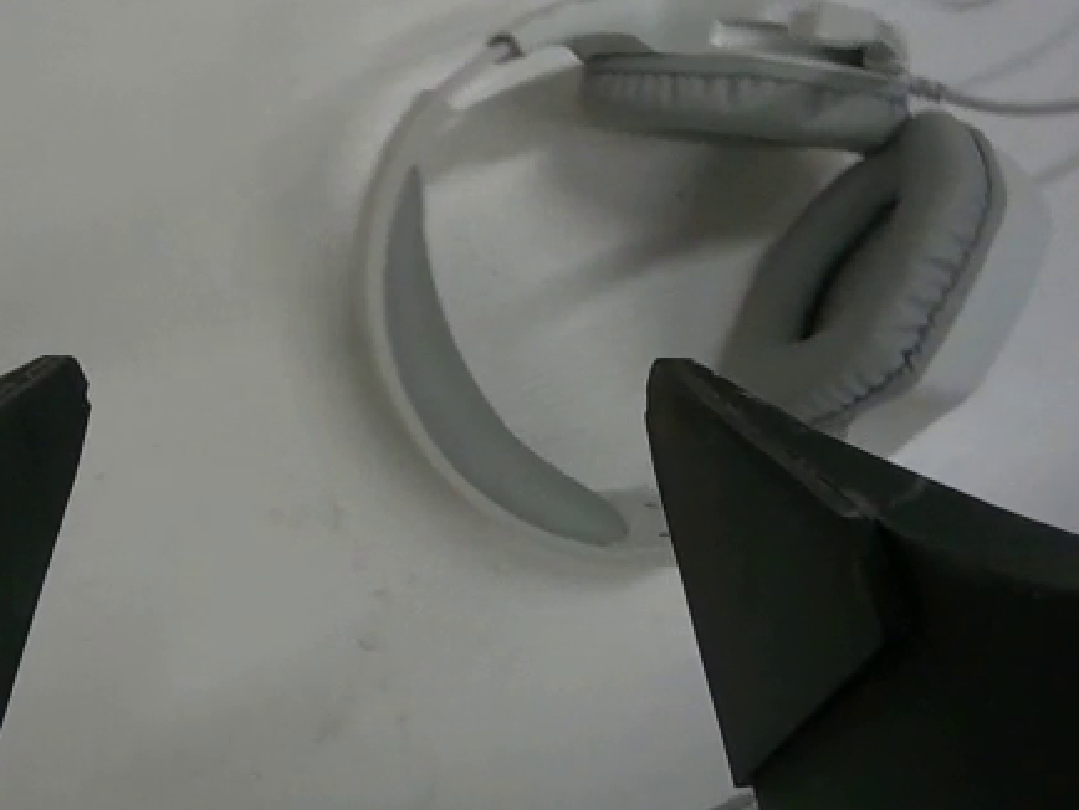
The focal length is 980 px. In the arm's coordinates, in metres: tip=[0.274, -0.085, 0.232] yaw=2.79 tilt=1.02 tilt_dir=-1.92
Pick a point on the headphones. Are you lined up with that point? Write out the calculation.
Headphones: at (883, 306)
Spot straight below the gripper: (403, 391)
Error right in the image ≈ 0.145 m
Error up in the image ≈ 0.023 m
Image right, in the arm's axes = (cos(yaw), sin(yaw)) = (cos(2.79), sin(2.79)) = (-0.939, 0.344)
Image up, in the arm's axes = (-sin(yaw), cos(yaw)) = (-0.344, -0.939)
Move = error right * image right + error up * image up = 0.145 * (-0.939, 0.344) + 0.023 * (-0.344, -0.939) = (-0.144, 0.028) m
Goal = tip + move = (0.274, -0.085) + (-0.144, 0.028) = (0.130, -0.057) m
Distance to move = sqrt((-0.144)^2 + 0.028^2) = 0.147 m
Lined up (within 0.02 m)? 0.147 >= 0.02, so no
